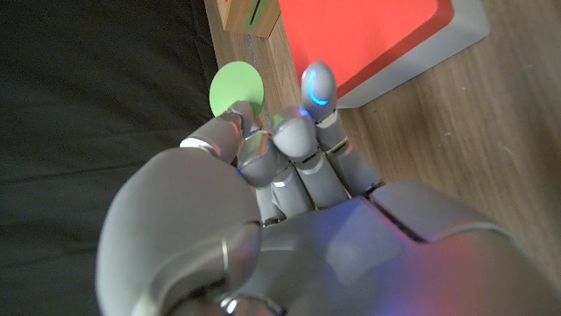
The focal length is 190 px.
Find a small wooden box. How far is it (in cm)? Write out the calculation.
Pixel: (248, 16)
Opposite edges: (221, 18), (277, 18)
Size in the image = 277 - 221 = 56 px
Real size ≈ 9.8 cm
Distance from the camera = focal length · real size / size in the image = 190 · 9.8 / 56 = 33.3 cm
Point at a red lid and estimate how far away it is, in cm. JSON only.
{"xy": [355, 34], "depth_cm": 14.2}
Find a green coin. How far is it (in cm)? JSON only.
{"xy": [237, 86], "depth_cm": 12.6}
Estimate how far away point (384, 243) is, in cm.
5.9
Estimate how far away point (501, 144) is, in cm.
13.9
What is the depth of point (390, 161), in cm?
20.7
